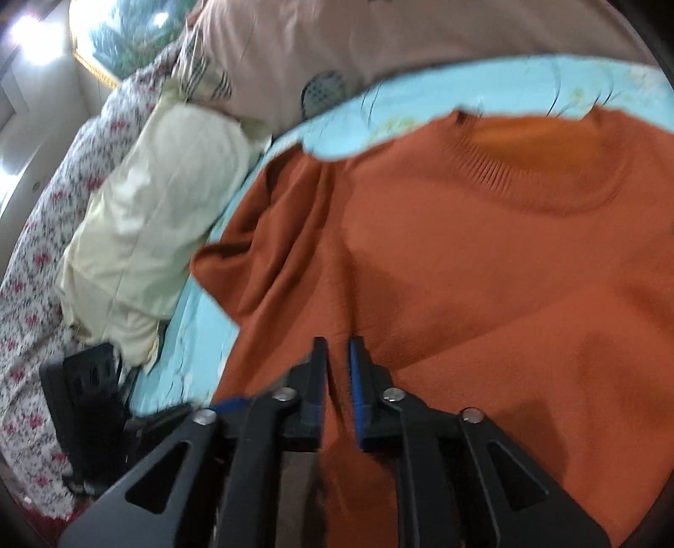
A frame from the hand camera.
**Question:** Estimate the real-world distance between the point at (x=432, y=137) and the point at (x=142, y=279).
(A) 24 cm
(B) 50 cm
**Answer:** (B) 50 cm

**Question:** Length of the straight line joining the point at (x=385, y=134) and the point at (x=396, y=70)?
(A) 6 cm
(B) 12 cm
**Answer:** (B) 12 cm

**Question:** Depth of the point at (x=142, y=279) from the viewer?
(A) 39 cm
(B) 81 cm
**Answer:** (A) 39 cm

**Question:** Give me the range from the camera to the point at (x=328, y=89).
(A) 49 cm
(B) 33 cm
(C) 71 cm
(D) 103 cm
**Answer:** (B) 33 cm

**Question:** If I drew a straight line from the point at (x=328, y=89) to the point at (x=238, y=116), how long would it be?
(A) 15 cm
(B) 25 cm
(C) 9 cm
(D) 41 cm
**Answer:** (B) 25 cm

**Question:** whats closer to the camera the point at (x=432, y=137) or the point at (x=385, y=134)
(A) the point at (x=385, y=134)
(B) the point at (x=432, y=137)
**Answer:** (B) the point at (x=432, y=137)

